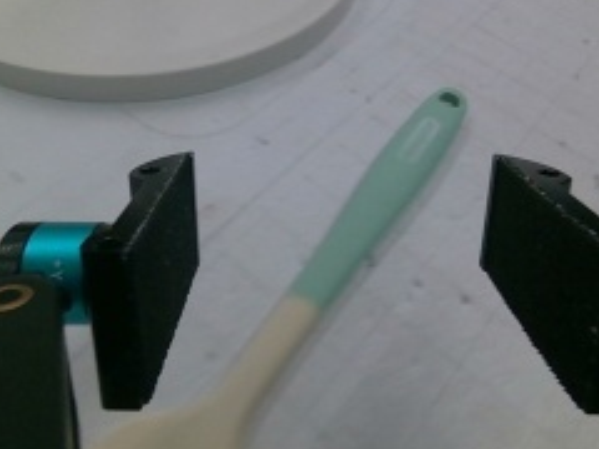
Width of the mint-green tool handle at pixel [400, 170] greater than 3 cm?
No
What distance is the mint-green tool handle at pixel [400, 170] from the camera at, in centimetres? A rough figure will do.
19
